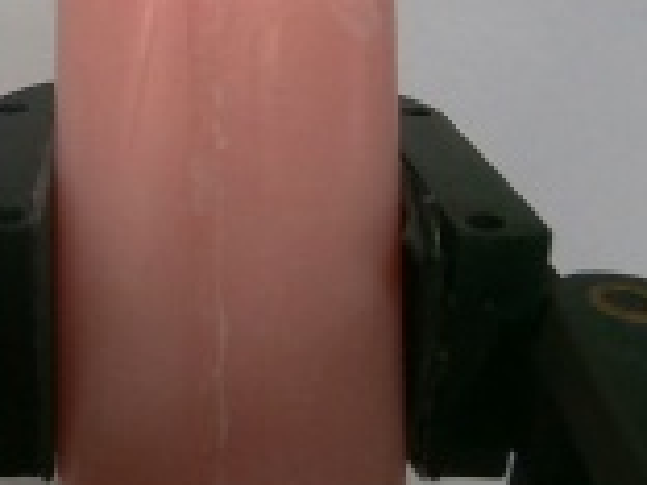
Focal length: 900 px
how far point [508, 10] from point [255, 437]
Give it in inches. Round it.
approx 5 inches
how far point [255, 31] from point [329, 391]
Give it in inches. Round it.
approx 1 inch
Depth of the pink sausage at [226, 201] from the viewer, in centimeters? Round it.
Looks like 7 centimeters.
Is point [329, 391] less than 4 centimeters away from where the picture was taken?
No.
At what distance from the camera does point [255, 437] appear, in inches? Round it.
Point [255, 437] sits about 3 inches away.
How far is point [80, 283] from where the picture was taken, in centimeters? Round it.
Maybe 8 centimeters.
